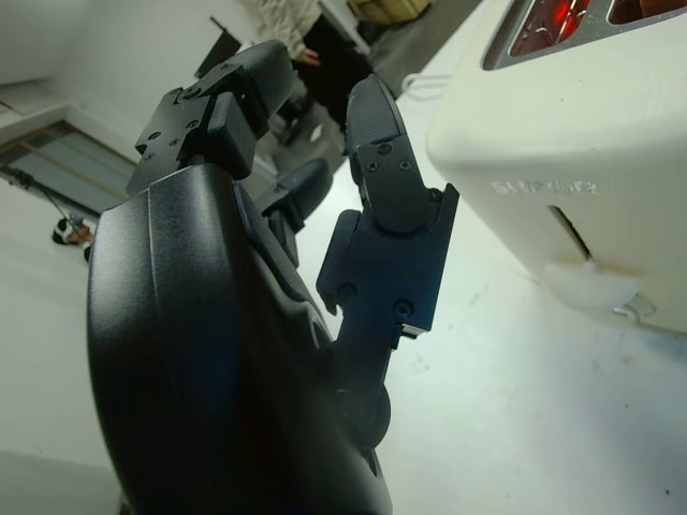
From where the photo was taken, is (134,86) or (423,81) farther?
(134,86)

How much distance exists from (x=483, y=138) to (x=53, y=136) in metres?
4.168

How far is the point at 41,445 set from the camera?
149.0 centimetres

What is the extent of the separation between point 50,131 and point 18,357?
2474 mm

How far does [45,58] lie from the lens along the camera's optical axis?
2.931 meters

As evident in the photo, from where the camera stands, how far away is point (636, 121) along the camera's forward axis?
0.083 metres

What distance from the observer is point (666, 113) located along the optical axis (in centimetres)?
7.8

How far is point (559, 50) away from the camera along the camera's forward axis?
0.114 m

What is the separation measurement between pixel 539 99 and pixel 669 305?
0.112m

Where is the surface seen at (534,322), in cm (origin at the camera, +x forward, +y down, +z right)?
(21.2, 4.9, 13.2)

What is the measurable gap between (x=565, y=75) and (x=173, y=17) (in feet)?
12.347

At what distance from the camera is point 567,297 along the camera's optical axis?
6.12 inches

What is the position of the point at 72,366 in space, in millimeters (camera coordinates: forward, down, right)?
(1769, 658, -1474)

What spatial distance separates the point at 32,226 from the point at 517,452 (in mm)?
2950

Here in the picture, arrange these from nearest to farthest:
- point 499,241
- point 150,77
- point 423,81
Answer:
point 499,241, point 423,81, point 150,77

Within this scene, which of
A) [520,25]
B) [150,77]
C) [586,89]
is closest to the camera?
[586,89]

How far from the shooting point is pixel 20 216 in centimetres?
215.6

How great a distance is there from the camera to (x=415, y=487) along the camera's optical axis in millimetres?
213

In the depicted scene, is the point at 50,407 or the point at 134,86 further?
the point at 134,86

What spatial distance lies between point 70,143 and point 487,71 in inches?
160.37

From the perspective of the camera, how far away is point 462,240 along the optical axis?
281mm

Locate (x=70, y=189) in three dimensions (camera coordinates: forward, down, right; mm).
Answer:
(2739, -519, -2294)

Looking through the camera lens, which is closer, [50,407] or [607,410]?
[607,410]
